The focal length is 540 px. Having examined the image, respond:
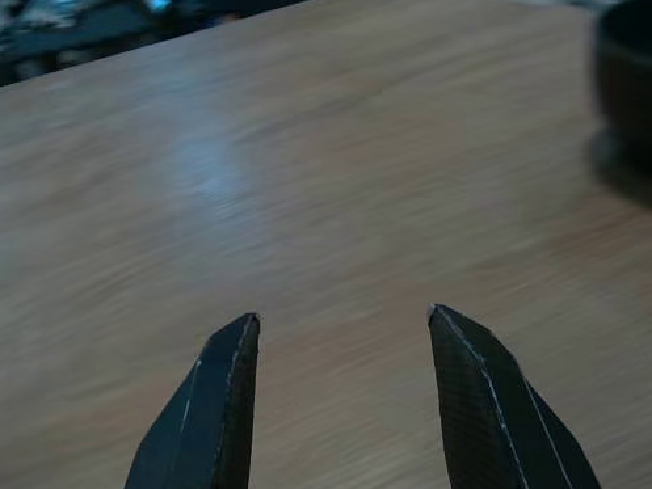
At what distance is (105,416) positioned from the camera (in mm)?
201

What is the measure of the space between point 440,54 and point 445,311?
0.361 metres

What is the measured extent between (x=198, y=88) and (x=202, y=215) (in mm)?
171

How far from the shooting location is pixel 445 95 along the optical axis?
1.210 feet

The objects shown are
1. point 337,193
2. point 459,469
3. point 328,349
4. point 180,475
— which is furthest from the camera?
point 337,193

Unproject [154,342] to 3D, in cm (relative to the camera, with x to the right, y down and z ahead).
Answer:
(-7.4, 4.3, 22.6)

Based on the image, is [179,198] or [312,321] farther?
[179,198]

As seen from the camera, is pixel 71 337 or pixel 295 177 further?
pixel 295 177

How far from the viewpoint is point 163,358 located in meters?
0.220

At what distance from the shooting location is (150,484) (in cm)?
6.4

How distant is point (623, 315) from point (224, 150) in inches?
9.57

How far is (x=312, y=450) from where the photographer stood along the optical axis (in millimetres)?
180

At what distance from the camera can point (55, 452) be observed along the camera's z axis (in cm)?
19.3

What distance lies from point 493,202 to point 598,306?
0.253 feet

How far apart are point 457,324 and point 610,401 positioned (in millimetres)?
120

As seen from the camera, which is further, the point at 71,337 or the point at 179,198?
the point at 179,198

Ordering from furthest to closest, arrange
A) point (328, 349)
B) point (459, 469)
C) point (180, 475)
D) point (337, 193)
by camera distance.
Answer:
point (337, 193)
point (328, 349)
point (459, 469)
point (180, 475)

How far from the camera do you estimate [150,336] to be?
0.752 feet

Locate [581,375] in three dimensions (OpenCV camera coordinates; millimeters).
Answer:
(91, 47, 191)

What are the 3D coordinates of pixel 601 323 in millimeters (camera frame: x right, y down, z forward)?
(105, 30, 207)

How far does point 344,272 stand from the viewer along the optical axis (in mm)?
246

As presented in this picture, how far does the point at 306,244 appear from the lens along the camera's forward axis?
0.263 meters

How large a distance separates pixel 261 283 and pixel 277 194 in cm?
7.0
